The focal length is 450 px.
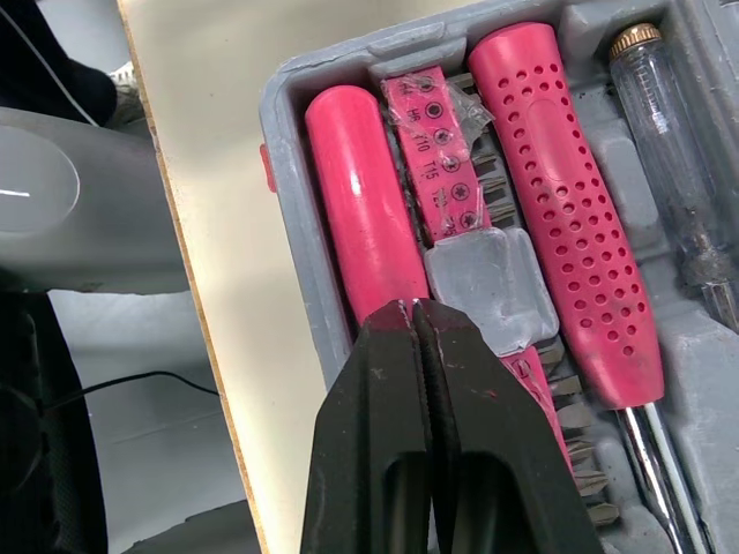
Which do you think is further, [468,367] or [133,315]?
[133,315]

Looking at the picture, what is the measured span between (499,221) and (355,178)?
4.0cm

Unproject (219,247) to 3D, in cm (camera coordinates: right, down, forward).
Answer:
(-4.6, -0.9, 13.6)

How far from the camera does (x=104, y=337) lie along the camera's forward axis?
32.53 inches

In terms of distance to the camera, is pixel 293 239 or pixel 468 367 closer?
pixel 468 367

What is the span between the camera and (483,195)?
0.115m

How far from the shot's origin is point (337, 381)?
0.226 feet

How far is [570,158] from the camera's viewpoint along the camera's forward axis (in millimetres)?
113

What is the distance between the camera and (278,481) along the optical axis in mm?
127

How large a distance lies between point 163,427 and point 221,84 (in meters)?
0.815

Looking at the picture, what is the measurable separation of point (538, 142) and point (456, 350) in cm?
6.8

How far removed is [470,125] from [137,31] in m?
0.117

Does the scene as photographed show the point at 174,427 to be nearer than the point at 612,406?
No

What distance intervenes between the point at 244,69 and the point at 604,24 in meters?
0.105

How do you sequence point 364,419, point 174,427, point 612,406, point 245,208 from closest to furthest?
point 364,419 → point 612,406 → point 245,208 → point 174,427

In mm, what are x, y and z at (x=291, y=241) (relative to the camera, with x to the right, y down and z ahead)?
(-20, -9, 113)

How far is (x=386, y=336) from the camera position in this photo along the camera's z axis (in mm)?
78

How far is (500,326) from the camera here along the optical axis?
11.2 cm

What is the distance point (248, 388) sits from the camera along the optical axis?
0.427 ft

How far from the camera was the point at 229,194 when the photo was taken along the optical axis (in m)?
0.137

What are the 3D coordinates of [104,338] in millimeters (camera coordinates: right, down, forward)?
(-500, 114, 826)

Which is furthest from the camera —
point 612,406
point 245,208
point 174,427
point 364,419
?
point 174,427

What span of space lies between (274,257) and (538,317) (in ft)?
0.249
